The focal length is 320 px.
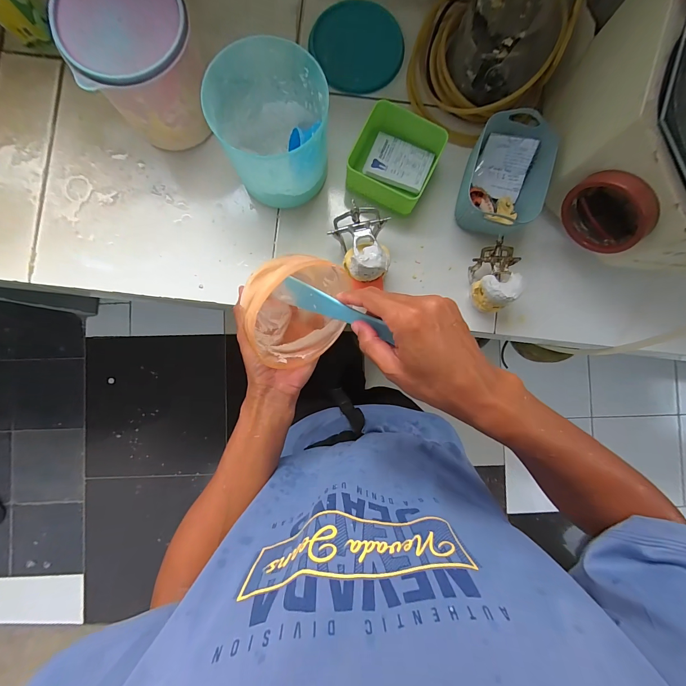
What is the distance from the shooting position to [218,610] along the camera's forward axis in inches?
8.54

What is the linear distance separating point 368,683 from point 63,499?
1766 mm

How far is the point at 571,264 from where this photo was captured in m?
0.59

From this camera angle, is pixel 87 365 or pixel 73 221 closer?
pixel 73 221

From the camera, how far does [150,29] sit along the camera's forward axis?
0.41 meters

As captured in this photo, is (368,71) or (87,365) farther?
(87,365)

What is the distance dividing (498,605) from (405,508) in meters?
0.11

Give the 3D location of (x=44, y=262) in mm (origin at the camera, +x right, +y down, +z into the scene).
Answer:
(-507, -137, 536)

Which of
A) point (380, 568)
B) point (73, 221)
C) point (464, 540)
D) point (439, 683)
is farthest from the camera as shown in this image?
point (73, 221)

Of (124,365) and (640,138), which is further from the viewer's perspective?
(124,365)

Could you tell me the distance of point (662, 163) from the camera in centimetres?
38.1

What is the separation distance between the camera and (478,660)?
0.16 meters

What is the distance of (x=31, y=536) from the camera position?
1.33m

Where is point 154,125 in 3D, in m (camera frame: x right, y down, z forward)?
(-0.287, -0.331, 0.480)

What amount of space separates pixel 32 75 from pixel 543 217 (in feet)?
3.01

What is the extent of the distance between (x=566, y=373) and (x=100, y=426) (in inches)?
81.02

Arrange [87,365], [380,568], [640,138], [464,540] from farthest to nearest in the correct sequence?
[87,365] → [640,138] → [464,540] → [380,568]

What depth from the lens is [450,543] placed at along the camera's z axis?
0.793ft

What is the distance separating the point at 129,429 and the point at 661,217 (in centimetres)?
172.2

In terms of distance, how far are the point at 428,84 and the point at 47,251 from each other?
72.9 cm

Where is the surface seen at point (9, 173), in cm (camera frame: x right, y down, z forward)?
(-57.4, -29.3, 54.3)

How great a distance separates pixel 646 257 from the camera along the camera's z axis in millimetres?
470

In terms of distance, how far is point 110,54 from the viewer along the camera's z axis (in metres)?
0.41
